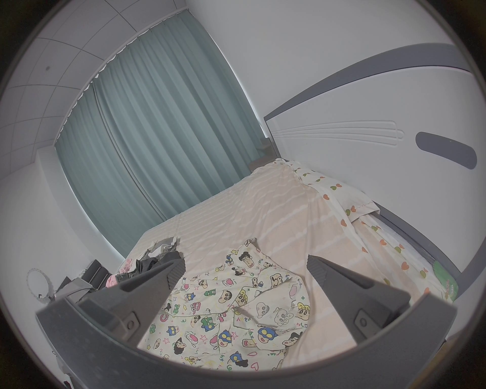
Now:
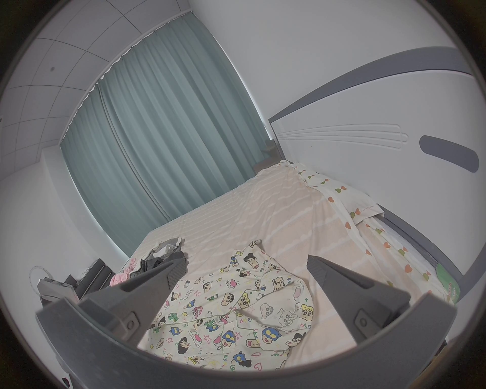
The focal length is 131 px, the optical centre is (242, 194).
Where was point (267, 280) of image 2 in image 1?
[265, 277]
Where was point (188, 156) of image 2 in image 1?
[183, 155]
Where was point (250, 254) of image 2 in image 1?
[246, 253]
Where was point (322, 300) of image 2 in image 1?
[319, 298]
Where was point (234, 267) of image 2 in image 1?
[230, 266]
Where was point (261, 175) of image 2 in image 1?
[256, 173]
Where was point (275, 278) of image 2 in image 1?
[272, 275]
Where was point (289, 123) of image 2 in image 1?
[284, 121]
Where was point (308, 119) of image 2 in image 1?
[304, 117]
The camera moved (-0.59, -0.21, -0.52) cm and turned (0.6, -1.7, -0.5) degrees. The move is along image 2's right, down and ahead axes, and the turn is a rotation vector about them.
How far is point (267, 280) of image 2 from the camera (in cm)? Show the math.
In image 1: (265, 277)
Lens distortion: too large to triangulate
Depth ~ 34.1 cm
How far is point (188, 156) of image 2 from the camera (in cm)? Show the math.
In image 1: (183, 155)
Lens distortion: small
With the camera's turn undone = (183, 155) rotated by (-0.6, 1.7, 0.5) degrees = (188, 156)
Shift in x = 188 - 188 = 0 px, too small to triangulate
Depth ~ 146.1 cm
